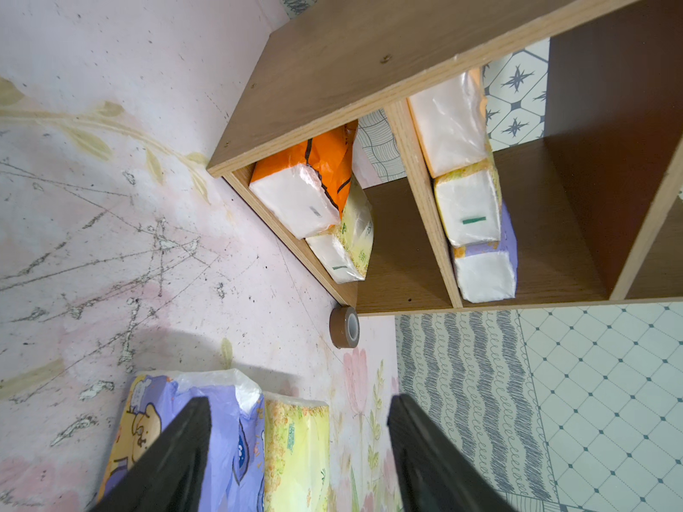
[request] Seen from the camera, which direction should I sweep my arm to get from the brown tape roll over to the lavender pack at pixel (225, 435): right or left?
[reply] left
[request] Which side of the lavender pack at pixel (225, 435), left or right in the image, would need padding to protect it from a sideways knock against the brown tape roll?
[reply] right
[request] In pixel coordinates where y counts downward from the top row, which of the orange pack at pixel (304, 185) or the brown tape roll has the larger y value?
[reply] the brown tape roll
